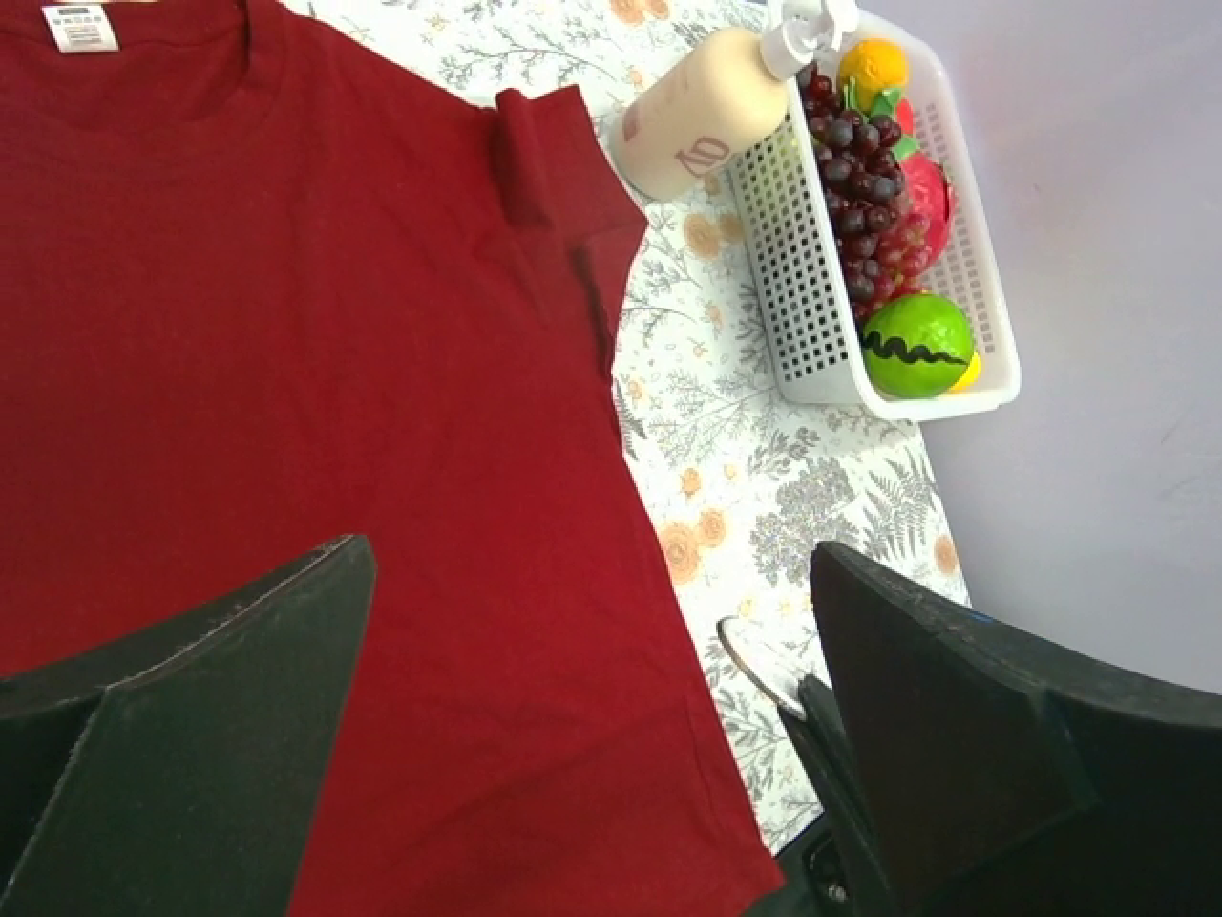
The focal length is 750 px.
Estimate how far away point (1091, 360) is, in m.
0.678
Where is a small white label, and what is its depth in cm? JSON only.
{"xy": [83, 29], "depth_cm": 36.4}
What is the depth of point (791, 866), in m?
0.556
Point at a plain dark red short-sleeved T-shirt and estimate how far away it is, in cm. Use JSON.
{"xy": [312, 306], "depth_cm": 40.8}
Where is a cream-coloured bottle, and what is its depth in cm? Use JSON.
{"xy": [722, 96], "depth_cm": 49.1}
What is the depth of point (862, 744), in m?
0.122
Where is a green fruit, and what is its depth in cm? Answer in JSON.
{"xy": [919, 348], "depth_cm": 55.7}
